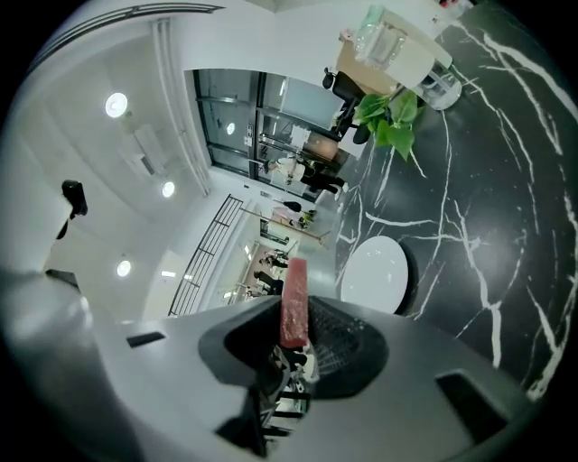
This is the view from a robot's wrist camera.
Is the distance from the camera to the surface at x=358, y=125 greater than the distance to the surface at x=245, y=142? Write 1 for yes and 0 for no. 0
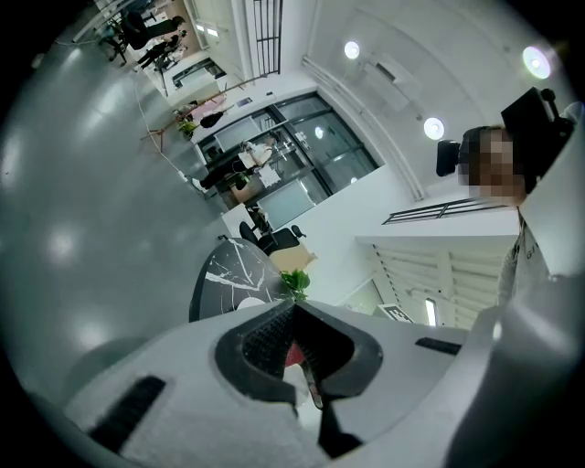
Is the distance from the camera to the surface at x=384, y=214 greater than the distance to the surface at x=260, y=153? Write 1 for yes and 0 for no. 1
